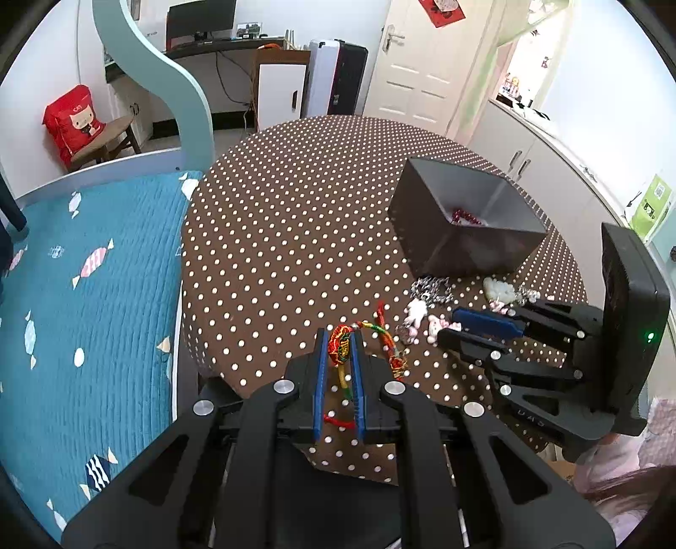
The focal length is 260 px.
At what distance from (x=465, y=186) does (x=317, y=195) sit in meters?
0.167

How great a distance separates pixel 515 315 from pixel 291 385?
0.172 metres

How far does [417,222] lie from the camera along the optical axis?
0.212 meters

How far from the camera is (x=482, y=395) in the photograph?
0.164 metres

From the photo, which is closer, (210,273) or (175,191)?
(210,273)

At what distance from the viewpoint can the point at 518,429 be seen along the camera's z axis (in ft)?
0.323

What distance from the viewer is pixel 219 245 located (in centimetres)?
20.6

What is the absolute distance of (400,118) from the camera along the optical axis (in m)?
1.952

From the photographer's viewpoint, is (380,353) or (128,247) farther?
(128,247)

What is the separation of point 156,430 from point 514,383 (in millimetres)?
501

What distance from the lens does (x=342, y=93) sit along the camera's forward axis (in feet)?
4.649

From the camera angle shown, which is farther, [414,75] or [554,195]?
[414,75]

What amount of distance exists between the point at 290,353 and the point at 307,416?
101mm

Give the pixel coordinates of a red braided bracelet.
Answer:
[340, 349]

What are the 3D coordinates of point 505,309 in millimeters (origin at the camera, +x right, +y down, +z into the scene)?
(163, 36, 213)

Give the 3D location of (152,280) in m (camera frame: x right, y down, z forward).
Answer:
(-0.408, 0.017, 0.463)

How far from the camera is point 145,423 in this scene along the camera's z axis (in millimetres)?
299

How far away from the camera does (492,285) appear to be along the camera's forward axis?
0.223m
